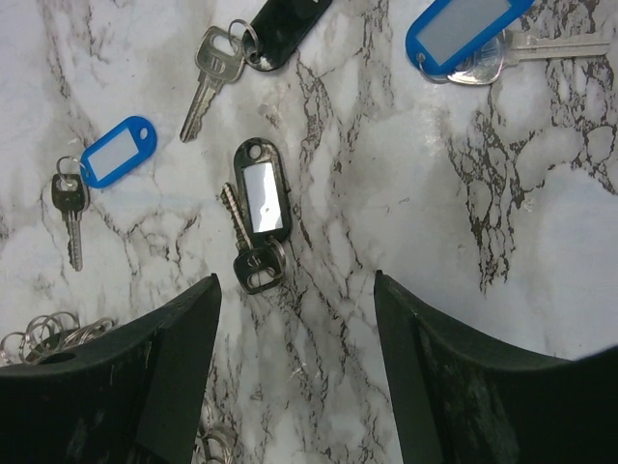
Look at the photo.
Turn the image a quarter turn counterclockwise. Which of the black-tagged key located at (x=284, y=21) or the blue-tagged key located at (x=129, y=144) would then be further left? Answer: the black-tagged key
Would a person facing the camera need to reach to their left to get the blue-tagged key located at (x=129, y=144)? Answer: no
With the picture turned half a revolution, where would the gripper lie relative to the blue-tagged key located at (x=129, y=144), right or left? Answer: left
